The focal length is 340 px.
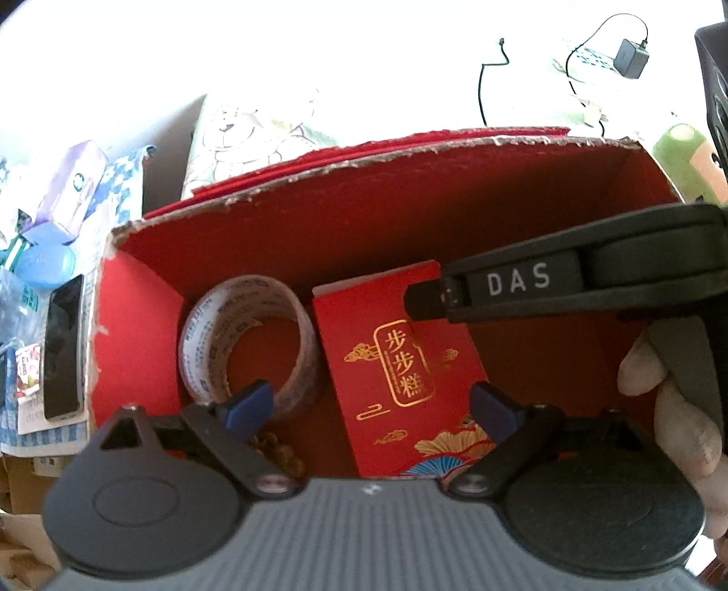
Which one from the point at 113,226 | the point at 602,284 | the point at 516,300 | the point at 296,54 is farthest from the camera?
the point at 296,54

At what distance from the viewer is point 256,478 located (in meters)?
0.062

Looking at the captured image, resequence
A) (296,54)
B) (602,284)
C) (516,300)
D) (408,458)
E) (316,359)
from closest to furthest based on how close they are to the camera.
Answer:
(602,284)
(516,300)
(408,458)
(316,359)
(296,54)

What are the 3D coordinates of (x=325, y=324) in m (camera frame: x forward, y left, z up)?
(0.188, 0.028, -0.013)

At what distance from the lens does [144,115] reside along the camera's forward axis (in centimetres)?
39.4

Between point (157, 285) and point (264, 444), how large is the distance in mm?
108

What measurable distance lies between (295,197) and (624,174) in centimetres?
18.9

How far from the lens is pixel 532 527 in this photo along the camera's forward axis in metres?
0.045

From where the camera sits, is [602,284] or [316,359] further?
[316,359]

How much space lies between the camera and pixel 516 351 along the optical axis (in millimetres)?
217

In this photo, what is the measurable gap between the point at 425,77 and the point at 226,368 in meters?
0.413

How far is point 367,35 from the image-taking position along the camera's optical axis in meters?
0.403

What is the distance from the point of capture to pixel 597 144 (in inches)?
5.37

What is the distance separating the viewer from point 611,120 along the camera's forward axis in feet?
1.094

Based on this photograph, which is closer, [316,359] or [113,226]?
[316,359]

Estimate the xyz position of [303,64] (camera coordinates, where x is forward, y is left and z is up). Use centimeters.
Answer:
(40.5, 10.8, 35.4)

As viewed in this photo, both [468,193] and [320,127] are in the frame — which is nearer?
[468,193]

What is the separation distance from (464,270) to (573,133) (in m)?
0.363

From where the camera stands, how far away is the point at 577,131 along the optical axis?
1.055ft

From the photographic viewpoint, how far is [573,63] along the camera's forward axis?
36.1 cm

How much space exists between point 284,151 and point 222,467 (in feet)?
1.062

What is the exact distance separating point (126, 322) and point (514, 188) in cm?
20.5

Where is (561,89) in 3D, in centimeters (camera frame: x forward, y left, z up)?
(36.1, -26.7, 30.6)
